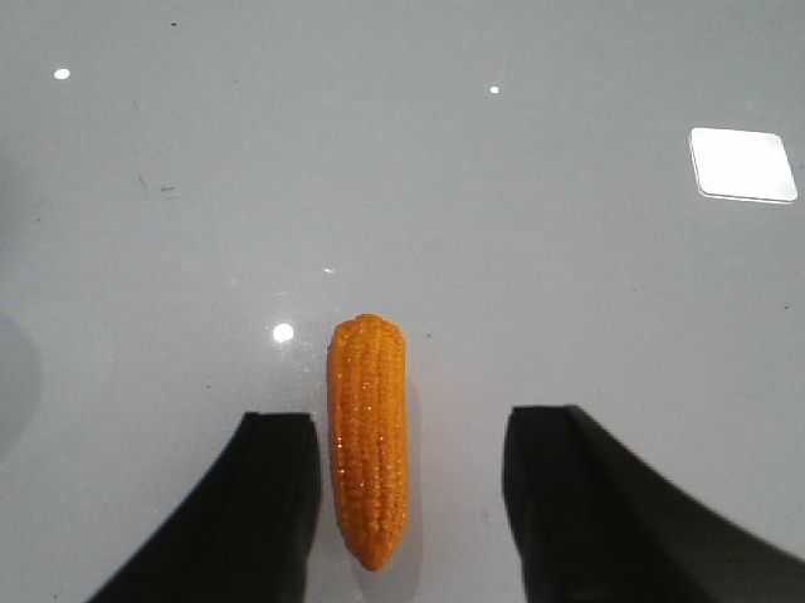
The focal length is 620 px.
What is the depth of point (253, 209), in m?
0.465
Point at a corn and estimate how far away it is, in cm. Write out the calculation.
Position in the image: (367, 346)
Edge pixels: (365, 314), (370, 569)
Apparent span = √((370 − 365)² + (569 − 314)²) = 255 px
Actual span ≈ 13.6 cm
Distance = focal length × actual span ÷ apparent span = 620 × 13.6 ÷ 255 = 33.1 cm
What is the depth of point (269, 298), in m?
0.419
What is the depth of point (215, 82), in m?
0.550
